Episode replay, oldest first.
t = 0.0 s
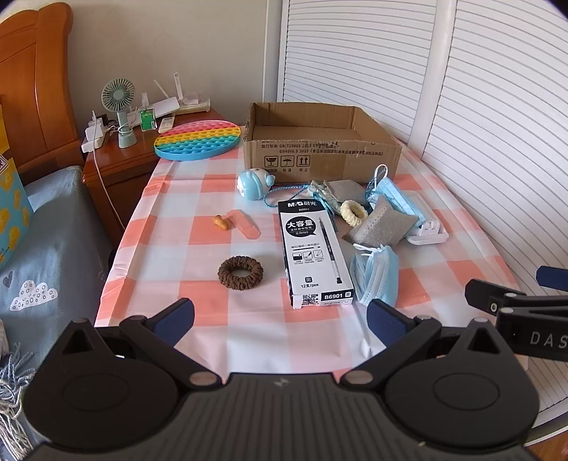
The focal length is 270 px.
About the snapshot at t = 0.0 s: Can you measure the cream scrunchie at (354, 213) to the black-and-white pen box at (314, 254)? Measured point to point, the cream scrunchie at (354, 213) and the black-and-white pen box at (314, 254) are 110 millimeters apart.
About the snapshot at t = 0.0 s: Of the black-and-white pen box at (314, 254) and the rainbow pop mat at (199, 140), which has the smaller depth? Of the black-and-white pen box at (314, 254) and the rainbow pop mat at (199, 140), the one in front from the camera's view is the black-and-white pen box.
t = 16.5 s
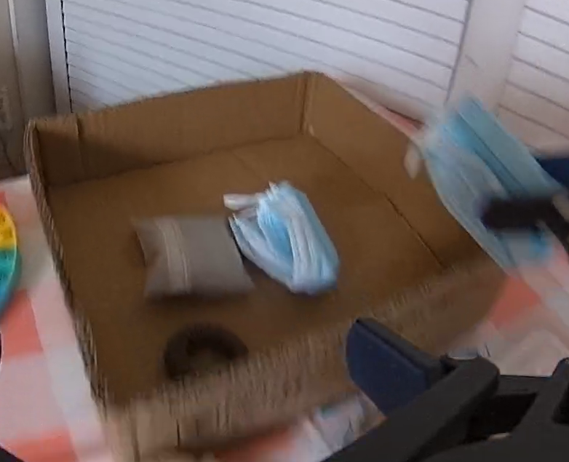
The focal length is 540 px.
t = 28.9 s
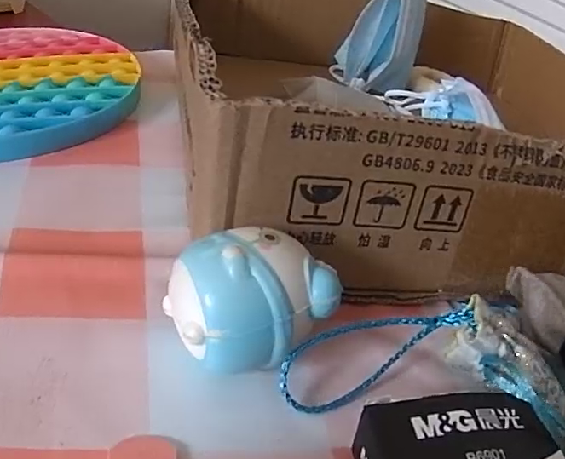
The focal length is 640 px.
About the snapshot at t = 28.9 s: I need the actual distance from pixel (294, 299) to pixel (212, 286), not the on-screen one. Between pixel (294, 299) and pixel (212, 286), the distance is 25 millimeters.
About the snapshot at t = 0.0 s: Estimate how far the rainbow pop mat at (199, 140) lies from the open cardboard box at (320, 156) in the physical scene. A straight line from the open cardboard box at (320, 156) to the rainbow pop mat at (199, 140) would be 281 millimeters long.
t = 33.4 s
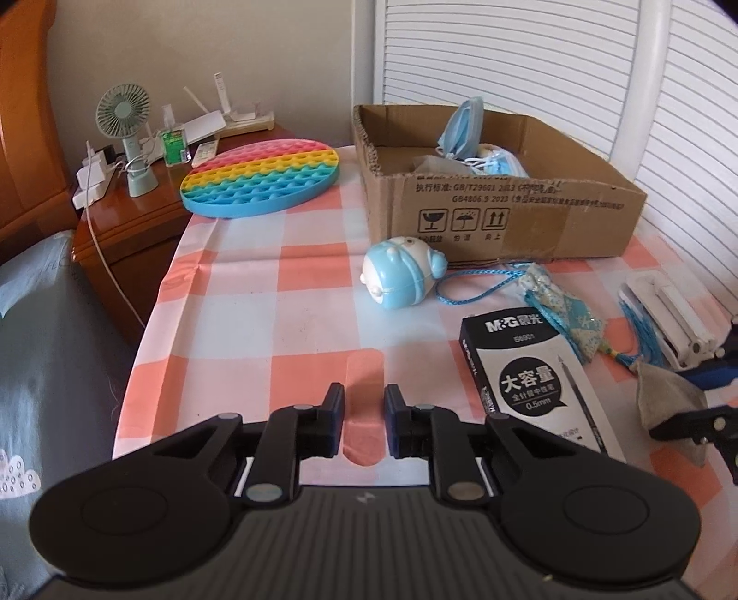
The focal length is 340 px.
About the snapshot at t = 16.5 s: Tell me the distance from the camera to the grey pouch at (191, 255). The depth at the grey pouch at (191, 255) is 322 millimeters.
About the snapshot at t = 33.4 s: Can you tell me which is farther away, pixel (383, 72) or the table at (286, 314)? Given pixel (383, 72) and the table at (286, 314), the farther one from the lens is pixel (383, 72).
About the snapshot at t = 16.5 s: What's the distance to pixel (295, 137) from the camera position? The distance between the lens and pixel (295, 137) is 491 millimeters.
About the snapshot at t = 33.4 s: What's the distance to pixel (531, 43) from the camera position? In camera coordinates, pixel (531, 43) has a depth of 429 millimeters.
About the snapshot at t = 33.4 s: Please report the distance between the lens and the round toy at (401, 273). The estimated depth of the round toy at (401, 273) from the camera is 204 millimeters.
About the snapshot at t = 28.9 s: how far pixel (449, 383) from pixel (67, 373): The 3D distance between pixel (449, 383) and pixel (67, 373) comes to 135 millimeters.
